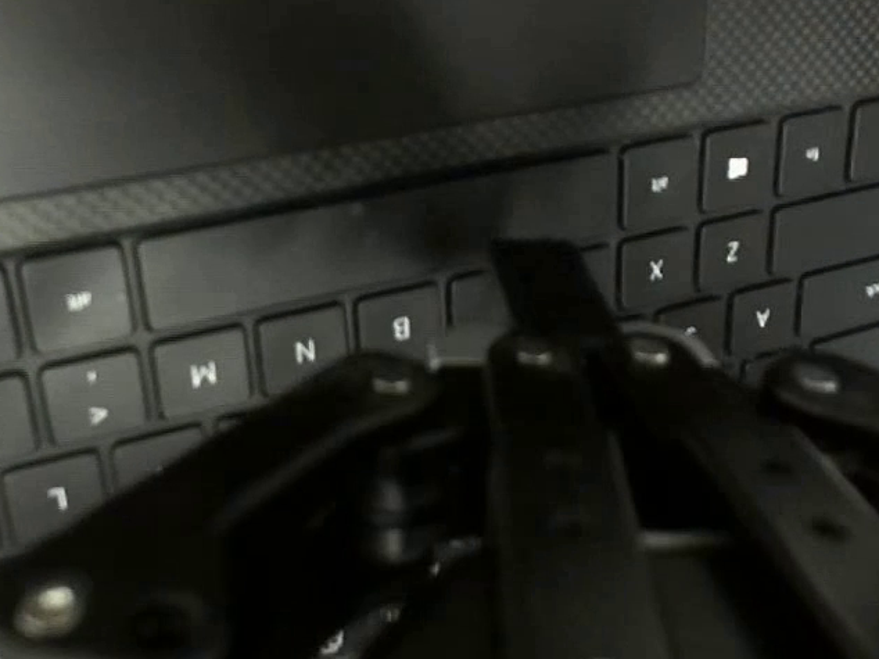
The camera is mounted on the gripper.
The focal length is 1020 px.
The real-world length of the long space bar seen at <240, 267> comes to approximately 9.3 cm.
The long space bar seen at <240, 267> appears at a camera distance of 17.7 cm.
